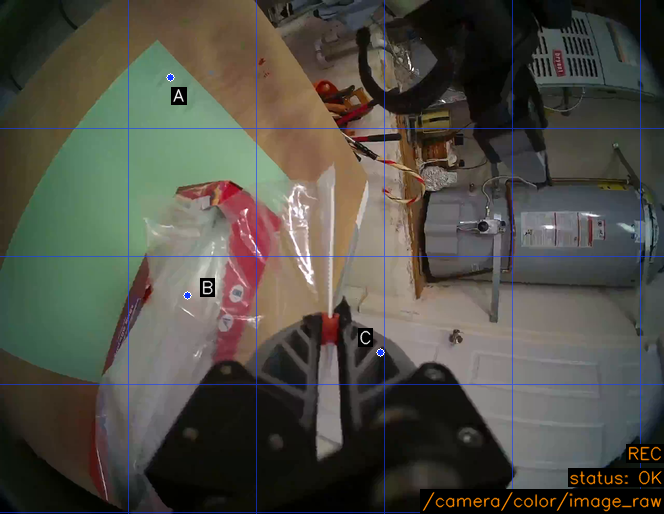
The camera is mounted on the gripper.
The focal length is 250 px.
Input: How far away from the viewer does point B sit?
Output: 6.0 in
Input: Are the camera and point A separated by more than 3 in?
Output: yes
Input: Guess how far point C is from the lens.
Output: 3.6 in
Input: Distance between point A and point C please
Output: 10.6 in
